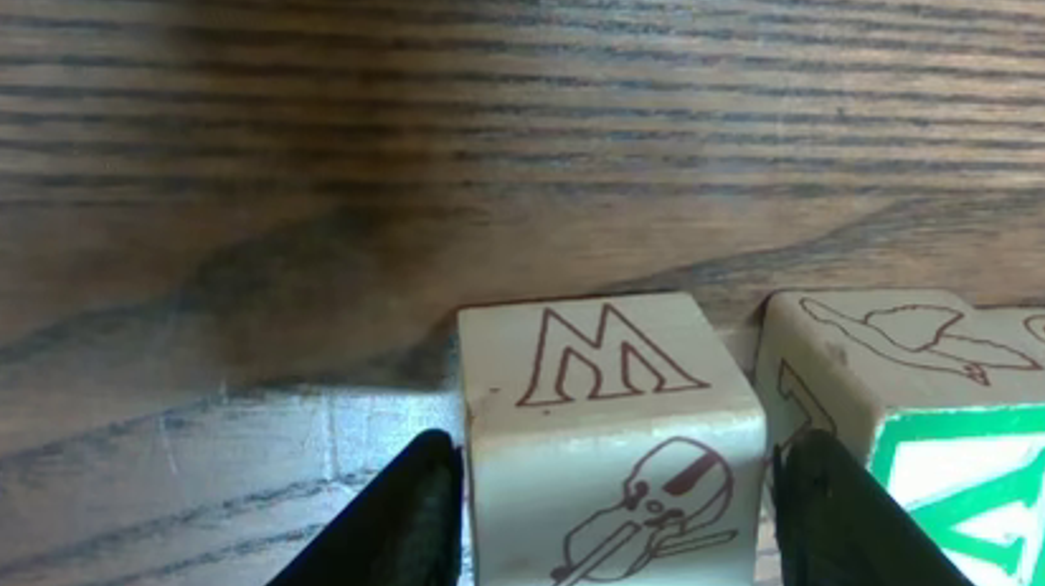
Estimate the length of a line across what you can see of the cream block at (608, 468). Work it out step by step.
Physical span: about 3.0 cm
Edges: (468, 477), (764, 459)
Apparent span = sqrt((764 - 468)^2 + (477 - 459)^2) = 297 px
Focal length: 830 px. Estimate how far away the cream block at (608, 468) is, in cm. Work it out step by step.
Depth = focal length * physical span / apparent span = 830 * 3.0 / 297 = 8.4 cm
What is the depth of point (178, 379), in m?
0.100
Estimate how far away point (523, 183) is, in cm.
10.1
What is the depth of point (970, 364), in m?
0.099
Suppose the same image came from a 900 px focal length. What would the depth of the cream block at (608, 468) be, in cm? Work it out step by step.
Depth = focal length * physical span / apparent span = 900 * 3.0 / 297 = 9.1 cm
